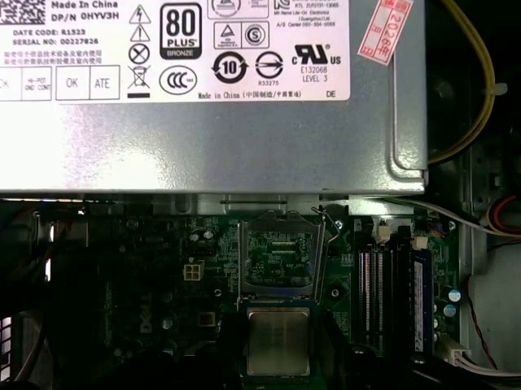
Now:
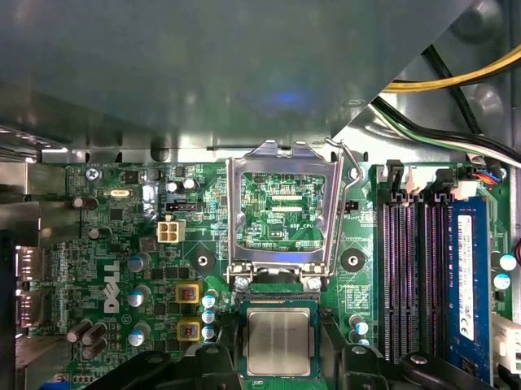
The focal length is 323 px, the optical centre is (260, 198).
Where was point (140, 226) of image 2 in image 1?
[168, 265]
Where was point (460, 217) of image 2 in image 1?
[415, 263]
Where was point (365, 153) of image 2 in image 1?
[346, 206]
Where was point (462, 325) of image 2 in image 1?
[416, 345]
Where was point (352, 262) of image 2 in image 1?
[334, 294]
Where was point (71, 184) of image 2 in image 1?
[114, 231]
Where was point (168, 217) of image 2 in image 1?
[191, 259]
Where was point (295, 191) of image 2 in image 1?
[290, 238]
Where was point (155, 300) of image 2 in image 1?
[180, 323]
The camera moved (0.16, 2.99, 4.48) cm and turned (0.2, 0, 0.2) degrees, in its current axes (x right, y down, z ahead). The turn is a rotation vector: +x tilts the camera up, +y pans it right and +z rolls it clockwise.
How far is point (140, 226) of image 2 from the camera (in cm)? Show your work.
Match in image 1: (168, 265)
Lens distortion: small
Corrected for the turn = (168, 265) rotated by (-0.2, 0, -0.2) degrees = (168, 266)
Parallax in y = 266 - 226 = 40 px
Pixels from centre = 266 - 198 = 68 px
Depth = (focal length * move down - pixels from centre * move ahead) / parallax = (323 * 2.99 - 68 * 4.48) / 40 = (965.77 - 304.64) / 40 = 661.13 / 40 = 16.5 cm
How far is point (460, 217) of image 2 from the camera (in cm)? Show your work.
Match in image 1: (415, 263)
Lens distortion: small
Corrected for the turn = (415, 263) rotated by (-0.2, 0, -0.2) degrees = (415, 264)
Parallax in y = 264 - 217 = 47 px
Pixels from centre = 264 - 198 = 66 px
Depth = (focal length * move down - pixels from centre * move ahead) / parallax = (323 * 2.99 - 66 * 4.48) / 47 = (965.77 - 295.68) / 47 = 670.09 / 47 = 14.3 cm
